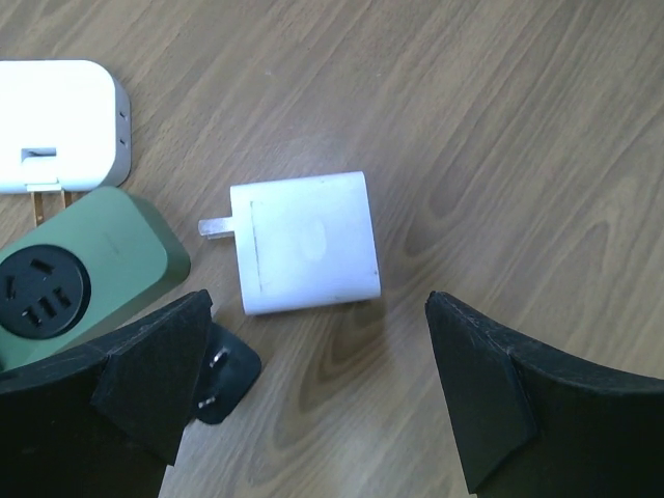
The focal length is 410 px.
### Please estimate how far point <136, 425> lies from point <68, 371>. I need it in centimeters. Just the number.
2.6

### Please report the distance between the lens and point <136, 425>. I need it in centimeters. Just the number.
9.5

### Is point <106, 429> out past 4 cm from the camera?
Yes.

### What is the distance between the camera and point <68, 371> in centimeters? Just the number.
7.7

